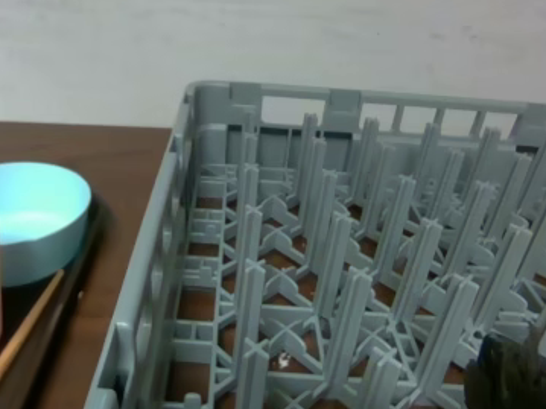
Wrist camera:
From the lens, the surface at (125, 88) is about 57.3 centimetres away.
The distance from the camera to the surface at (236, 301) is 33.2 centimetres.
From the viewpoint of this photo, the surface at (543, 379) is 7.8 centimetres away.
